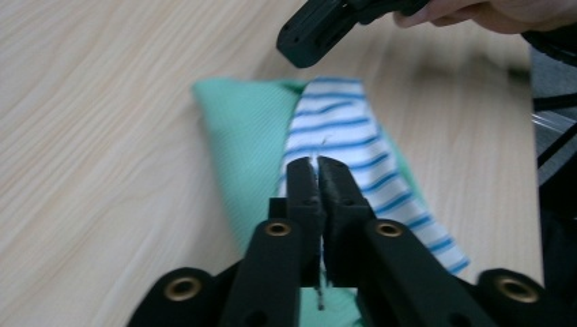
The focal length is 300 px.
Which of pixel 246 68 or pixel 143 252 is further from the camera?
pixel 246 68

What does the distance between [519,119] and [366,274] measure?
0.26 meters

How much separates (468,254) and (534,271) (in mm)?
43

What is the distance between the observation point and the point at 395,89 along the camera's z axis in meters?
0.24

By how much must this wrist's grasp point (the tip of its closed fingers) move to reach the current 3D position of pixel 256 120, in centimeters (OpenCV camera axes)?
(-2.9, -3.4, 6.6)

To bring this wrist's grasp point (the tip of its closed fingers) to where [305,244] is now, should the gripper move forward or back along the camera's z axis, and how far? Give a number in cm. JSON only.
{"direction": "back", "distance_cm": 3.5}

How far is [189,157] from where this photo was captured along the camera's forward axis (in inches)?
7.51

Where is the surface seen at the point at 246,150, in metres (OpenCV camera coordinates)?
(-0.024, -0.008, 0.172)

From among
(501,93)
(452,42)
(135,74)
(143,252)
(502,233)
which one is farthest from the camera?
(452,42)

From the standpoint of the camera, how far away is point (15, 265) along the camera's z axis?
149 millimetres

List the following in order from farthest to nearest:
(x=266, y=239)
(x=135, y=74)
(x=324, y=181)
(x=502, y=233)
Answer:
(x=135, y=74) > (x=502, y=233) > (x=324, y=181) > (x=266, y=239)

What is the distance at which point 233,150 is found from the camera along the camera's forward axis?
0.564 feet

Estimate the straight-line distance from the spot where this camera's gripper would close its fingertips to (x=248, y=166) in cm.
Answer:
6.5

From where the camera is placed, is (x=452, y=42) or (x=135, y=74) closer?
(x=135, y=74)

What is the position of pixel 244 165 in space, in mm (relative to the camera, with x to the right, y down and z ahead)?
(-25, 1, 170)

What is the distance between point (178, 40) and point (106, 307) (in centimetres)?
19.6

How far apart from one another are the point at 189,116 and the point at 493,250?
0.22m

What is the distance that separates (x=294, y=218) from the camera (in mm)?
79

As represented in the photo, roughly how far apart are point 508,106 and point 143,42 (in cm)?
30.8

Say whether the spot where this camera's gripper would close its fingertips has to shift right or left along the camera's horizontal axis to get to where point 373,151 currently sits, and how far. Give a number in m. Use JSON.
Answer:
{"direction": "right", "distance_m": 0.045}

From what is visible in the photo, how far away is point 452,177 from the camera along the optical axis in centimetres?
21.0

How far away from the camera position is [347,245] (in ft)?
0.26

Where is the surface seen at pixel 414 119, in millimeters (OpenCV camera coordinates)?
(99, -35, 231)

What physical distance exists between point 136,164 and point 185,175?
0.03 meters

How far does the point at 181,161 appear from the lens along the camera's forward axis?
0.619ft

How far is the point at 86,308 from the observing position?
14.4 cm

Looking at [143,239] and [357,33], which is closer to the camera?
[143,239]
